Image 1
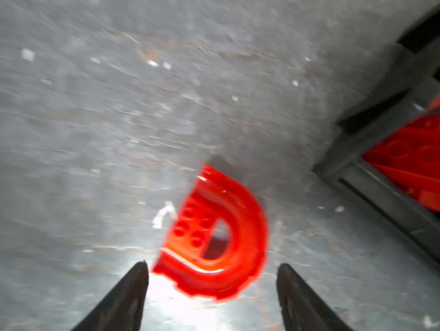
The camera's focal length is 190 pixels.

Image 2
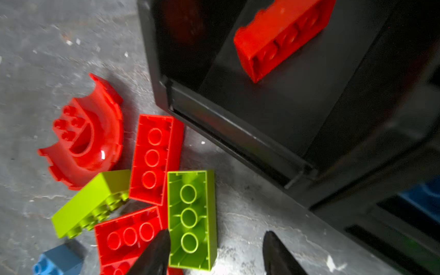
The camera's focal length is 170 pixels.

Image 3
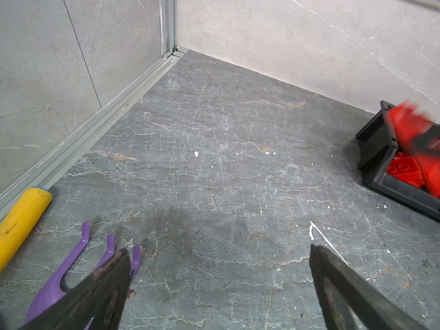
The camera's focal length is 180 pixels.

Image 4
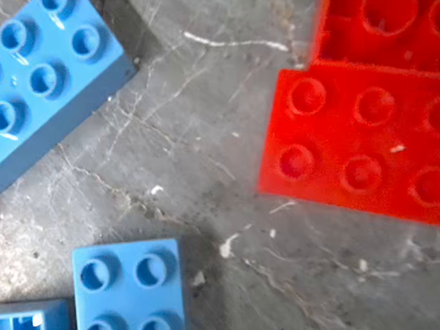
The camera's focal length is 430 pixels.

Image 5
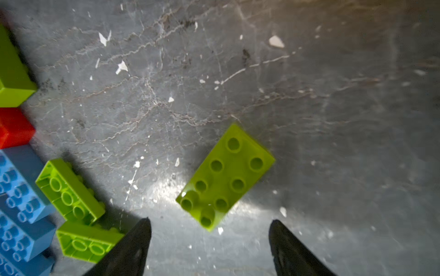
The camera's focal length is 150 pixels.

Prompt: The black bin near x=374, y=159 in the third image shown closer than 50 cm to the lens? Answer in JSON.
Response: {"result": true}

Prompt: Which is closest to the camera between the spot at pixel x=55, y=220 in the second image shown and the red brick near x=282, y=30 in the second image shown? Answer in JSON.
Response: {"result": "red brick near x=282, y=30 in the second image shown"}

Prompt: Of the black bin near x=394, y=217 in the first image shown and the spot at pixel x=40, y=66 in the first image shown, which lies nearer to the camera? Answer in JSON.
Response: {"result": "black bin near x=394, y=217 in the first image shown"}

